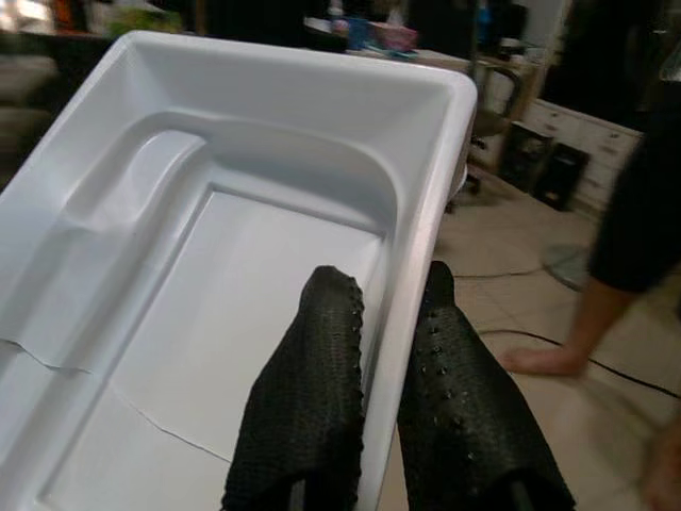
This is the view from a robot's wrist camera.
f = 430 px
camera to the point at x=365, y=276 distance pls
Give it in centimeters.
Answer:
13.0
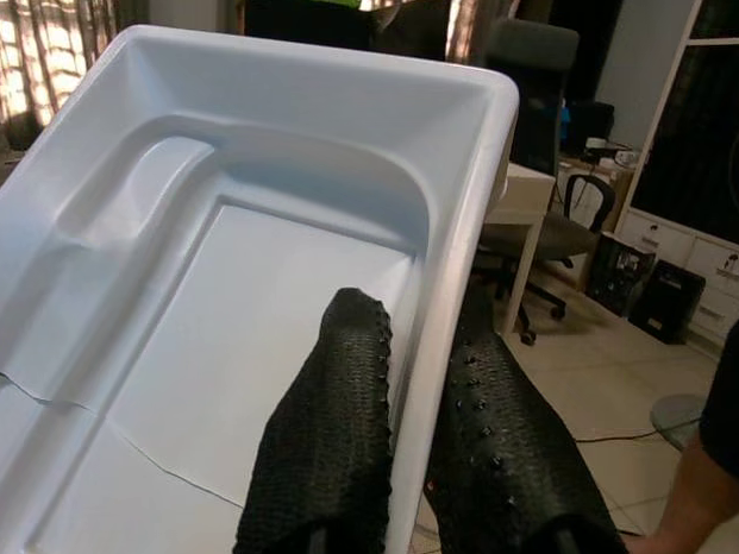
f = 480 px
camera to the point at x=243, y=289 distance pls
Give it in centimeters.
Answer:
13.9
